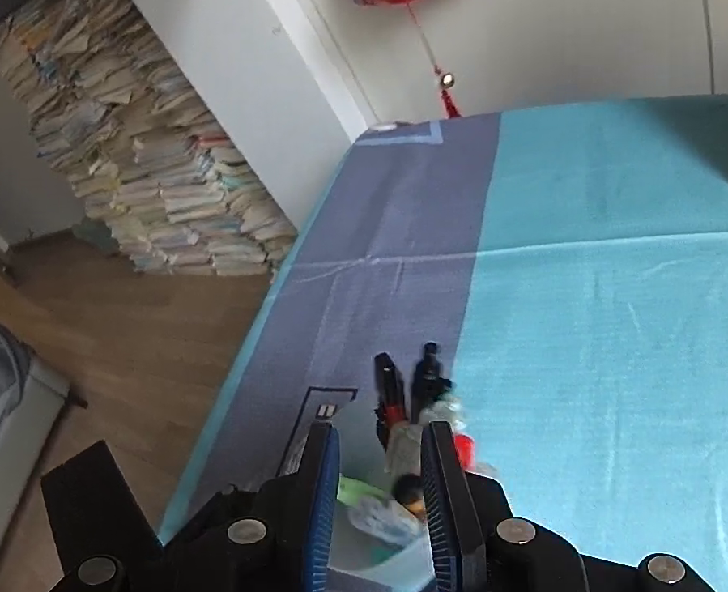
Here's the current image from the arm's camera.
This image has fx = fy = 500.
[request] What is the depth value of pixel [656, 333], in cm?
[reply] 25.4 cm
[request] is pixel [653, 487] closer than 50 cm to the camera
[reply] yep
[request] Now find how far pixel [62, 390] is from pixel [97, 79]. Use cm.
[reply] 90.7 cm
